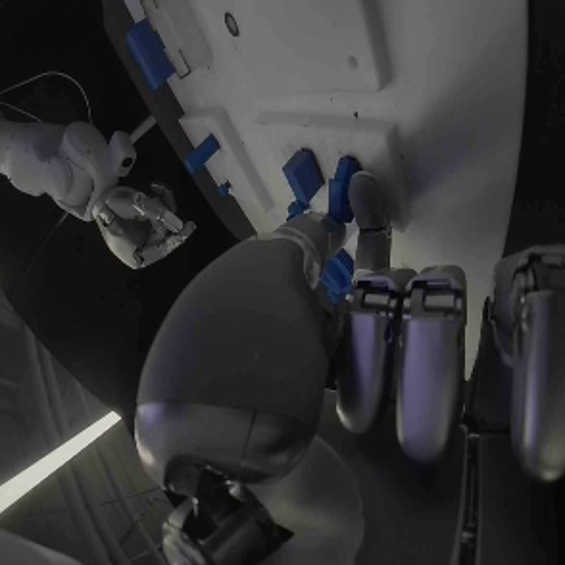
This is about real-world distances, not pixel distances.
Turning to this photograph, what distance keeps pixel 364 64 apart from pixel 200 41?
0.153 meters

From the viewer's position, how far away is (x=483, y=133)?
0.219ft

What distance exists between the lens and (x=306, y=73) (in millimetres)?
105

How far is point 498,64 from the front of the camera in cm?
4.8

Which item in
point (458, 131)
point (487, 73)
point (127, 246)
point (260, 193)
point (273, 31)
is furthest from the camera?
point (127, 246)

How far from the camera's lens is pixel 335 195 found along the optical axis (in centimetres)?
12.5

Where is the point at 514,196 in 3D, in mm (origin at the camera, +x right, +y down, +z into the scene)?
(87, -24, 71)

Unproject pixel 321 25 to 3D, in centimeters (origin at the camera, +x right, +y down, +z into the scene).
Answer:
(1.2, -7.8, 7.9)

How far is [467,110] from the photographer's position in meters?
0.066

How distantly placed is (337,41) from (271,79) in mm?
57

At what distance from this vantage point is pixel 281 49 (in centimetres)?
10.5

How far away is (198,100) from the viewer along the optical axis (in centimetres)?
25.8

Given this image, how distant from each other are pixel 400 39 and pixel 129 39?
0.276m

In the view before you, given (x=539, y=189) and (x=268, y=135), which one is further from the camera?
(x=268, y=135)

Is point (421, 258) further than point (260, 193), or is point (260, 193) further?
point (260, 193)

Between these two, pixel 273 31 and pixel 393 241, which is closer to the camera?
pixel 273 31

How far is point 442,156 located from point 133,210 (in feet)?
1.305

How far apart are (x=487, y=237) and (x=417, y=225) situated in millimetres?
40

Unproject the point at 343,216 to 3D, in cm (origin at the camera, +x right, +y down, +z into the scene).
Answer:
(3.0, -2.7, 12.9)

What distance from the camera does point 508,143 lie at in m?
0.061

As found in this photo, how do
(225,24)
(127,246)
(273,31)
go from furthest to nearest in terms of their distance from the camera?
(127,246)
(225,24)
(273,31)

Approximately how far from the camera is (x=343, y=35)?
76 mm

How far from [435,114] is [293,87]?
73 millimetres
